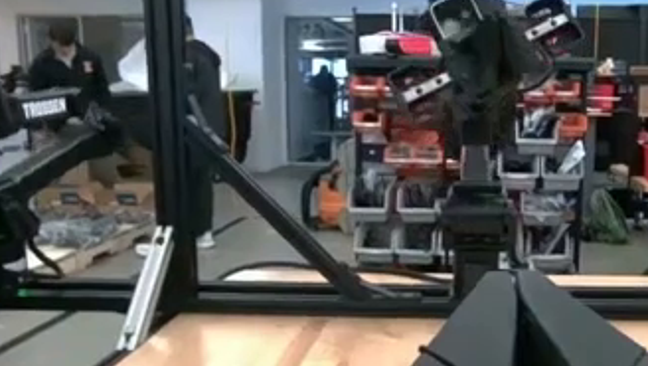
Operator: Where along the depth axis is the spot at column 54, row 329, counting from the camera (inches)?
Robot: Approx. 127.9 inches.
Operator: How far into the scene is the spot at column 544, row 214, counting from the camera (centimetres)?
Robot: Approx. 221.0 centimetres.
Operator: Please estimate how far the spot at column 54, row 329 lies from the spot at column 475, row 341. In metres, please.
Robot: Approx. 3.474 metres.
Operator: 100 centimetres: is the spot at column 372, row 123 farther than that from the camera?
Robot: Yes.
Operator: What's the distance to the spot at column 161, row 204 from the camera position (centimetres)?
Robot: Approx. 79.1 centimetres.
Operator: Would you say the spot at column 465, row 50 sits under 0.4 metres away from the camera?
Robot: No.
